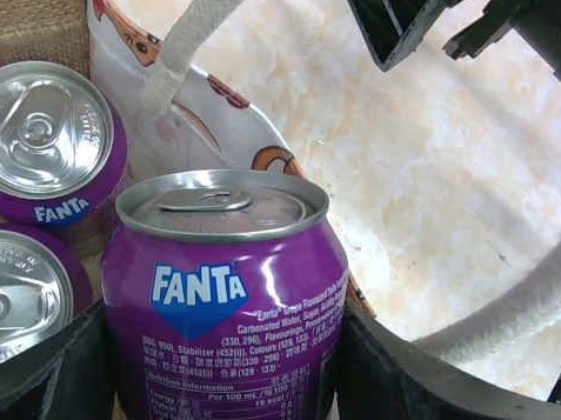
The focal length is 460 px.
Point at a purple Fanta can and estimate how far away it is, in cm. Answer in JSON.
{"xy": [226, 321], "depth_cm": 9.7}
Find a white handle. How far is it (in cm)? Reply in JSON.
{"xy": [187, 25], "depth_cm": 12.8}
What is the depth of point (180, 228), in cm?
10.1
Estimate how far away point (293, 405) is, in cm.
10.9
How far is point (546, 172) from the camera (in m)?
0.361
